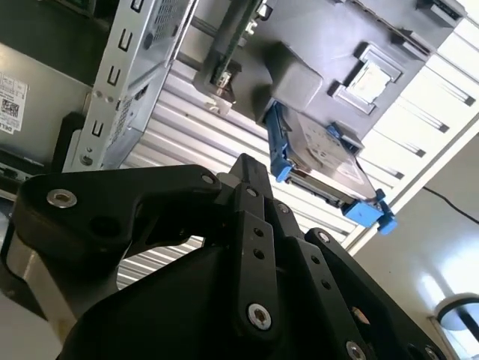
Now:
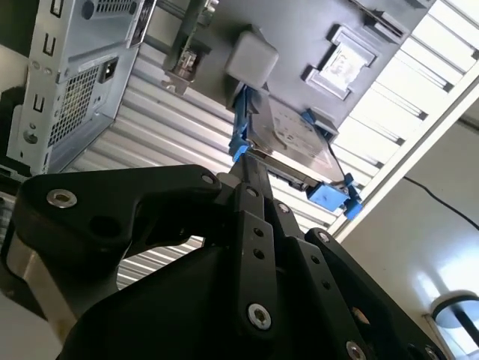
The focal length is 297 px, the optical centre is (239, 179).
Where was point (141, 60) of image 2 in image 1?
[172, 76]
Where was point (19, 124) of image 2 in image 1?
[77, 147]
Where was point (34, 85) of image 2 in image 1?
[95, 112]
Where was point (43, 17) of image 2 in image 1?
[111, 51]
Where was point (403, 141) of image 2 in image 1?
[423, 153]
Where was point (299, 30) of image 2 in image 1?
[328, 48]
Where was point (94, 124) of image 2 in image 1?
[127, 138]
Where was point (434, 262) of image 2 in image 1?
[438, 264]
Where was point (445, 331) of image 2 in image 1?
[450, 333]
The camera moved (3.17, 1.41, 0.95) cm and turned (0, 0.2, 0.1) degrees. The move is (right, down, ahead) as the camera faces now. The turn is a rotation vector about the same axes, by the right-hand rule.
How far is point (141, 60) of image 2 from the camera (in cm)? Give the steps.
Same point in image 1: (172, 76)
Lens distortion: small
Without the rotation = (172, 76) rotated by (0, -0.2, -0.1) degrees = (171, 76)
Shift in x = 171 − 141 = 30 px
Pixels from centre = 171 − 239 = -68 px
Depth = (focal length × move right − pixels from centre × move ahead) ÷ shift = (297 × 3.17 − (-68) × 0.95) ÷ 30 = (941.49 − (-64.6)) ÷ 30 = 1006.09 ÷ 30 = 33.5 cm
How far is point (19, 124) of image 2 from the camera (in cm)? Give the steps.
Same point in image 1: (77, 147)
Lens distortion: small
Without the rotation = (77, 147) rotated by (0, -0.2, -0.1) degrees = (76, 147)
Shift in x = 76 − 19 = 57 px
Pixels from centre = 76 − 239 = -163 px
Depth = (focal length × move right − pixels from centre × move ahead) ÷ shift = (297 × 3.17 − (-163) × 0.95) ÷ 57 = (941.49 − (-154.85)) ÷ 57 = 1096.34 ÷ 57 = 19.2 cm
